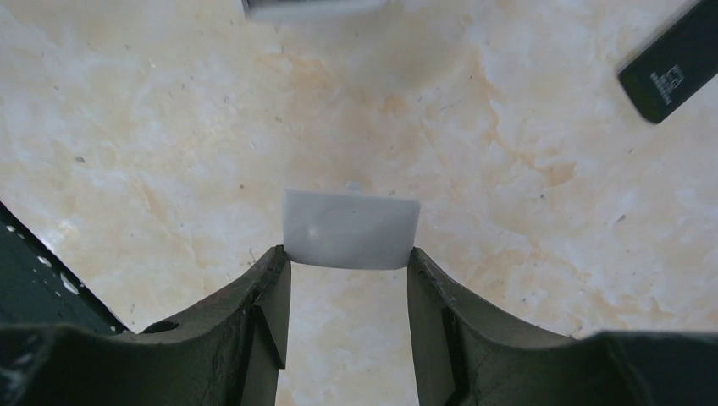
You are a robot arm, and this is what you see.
<question>Distance between the point at (597, 317) and the point at (593, 320) please
[inches]</question>
<answer>0.1 in</answer>
<question>So how far away from us is the point at (597, 317) in this picture?
(1) 7.1 in (2) 10.2 in</question>
<answer>(2) 10.2 in</answer>
<question>Please tell me the depth of the point at (444, 257) as seen from the camera.
(1) 9.1 in (2) 2.3 in (3) 4.5 in (4) 1.1 in</question>
<answer>(1) 9.1 in</answer>
<question>I'd like the distance from the camera to the point at (401, 310).
(1) 5.1 in (2) 1.5 in (3) 2.7 in (4) 9.5 in</question>
<answer>(4) 9.5 in</answer>
<question>Please compute the straight-line distance between the point at (401, 310) and the point at (444, 257).
(1) 0.9 in (2) 1.8 in (3) 1.3 in</question>
<answer>(2) 1.8 in</answer>
